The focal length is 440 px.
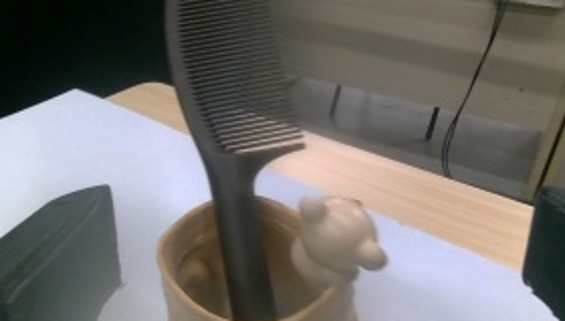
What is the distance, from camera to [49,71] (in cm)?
123.7

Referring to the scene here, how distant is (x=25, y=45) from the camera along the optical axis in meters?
1.163

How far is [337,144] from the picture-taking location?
42.9 cm

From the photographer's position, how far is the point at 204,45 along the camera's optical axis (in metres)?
0.195

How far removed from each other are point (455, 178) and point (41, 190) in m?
1.421

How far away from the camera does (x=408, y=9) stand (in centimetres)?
132.2

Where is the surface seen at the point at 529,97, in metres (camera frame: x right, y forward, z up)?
(0.700, 1.246, 0.177)

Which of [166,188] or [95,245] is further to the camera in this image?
[166,188]

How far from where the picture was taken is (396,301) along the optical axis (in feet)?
0.784

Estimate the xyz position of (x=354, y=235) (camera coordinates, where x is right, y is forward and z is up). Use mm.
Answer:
(24, 146, -25)

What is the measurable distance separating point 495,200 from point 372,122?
161.5 centimetres

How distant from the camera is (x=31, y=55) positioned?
3.883ft

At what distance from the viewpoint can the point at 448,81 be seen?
1353 millimetres

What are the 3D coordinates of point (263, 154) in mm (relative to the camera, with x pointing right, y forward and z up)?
(-8, 189, 2)

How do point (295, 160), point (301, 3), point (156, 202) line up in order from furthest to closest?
1. point (301, 3)
2. point (295, 160)
3. point (156, 202)

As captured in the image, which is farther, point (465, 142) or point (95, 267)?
point (465, 142)

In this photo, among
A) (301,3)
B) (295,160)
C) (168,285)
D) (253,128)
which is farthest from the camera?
(301,3)

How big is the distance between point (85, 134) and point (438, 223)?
32.3cm

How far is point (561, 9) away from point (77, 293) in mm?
1321

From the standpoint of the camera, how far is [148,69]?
58.83 inches

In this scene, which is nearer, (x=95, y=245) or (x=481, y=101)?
(x=95, y=245)

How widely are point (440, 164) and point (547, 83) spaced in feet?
1.614

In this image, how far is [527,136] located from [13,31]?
69.45 inches
